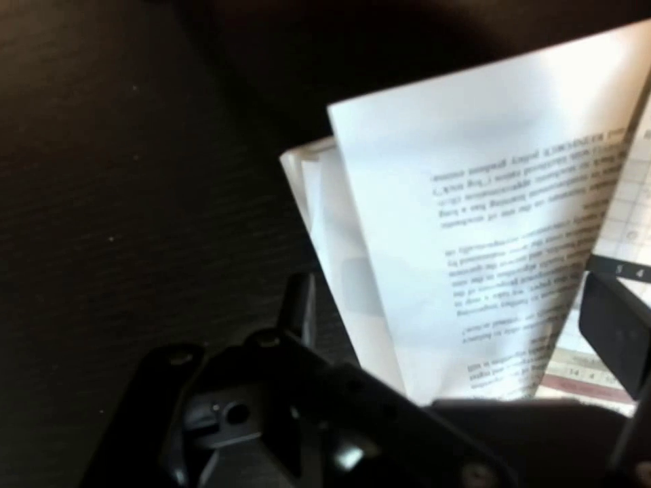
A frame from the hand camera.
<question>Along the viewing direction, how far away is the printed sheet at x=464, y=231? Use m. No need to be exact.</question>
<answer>0.16m</answer>
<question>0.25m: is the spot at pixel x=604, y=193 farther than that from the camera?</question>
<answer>no</answer>
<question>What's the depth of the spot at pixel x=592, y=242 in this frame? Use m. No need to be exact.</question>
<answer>0.16m</answer>
